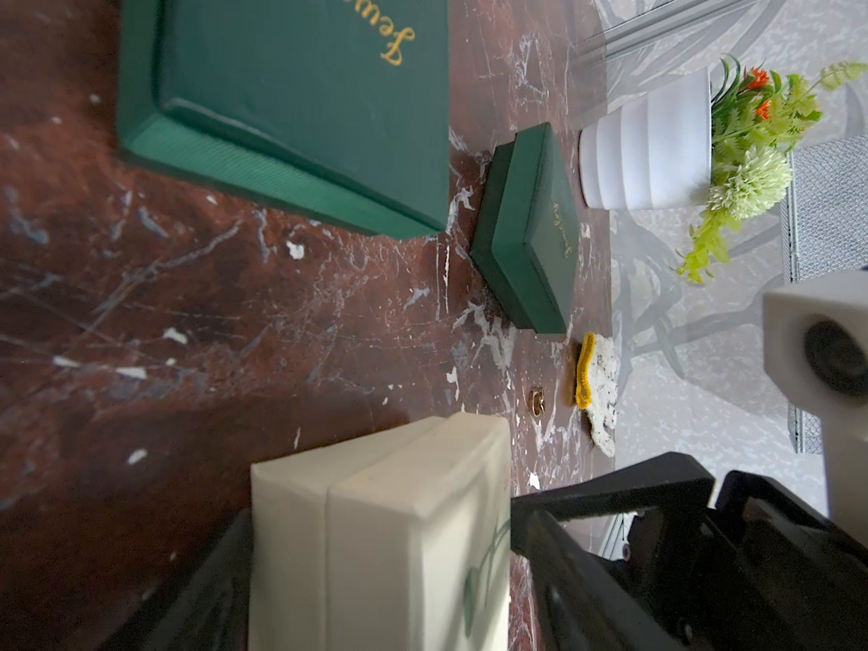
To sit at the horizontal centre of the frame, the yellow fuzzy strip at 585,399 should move left.
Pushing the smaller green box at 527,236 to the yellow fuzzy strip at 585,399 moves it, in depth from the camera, farther
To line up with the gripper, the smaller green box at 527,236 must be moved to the left in this image.
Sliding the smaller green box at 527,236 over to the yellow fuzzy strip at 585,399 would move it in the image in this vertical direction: down.
